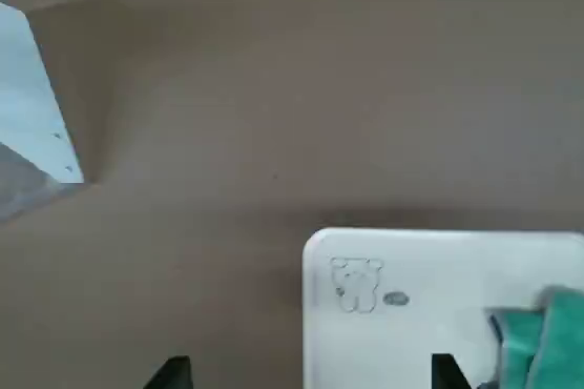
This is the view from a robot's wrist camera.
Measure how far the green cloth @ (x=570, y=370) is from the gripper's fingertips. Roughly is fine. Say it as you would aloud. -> thirteen inches
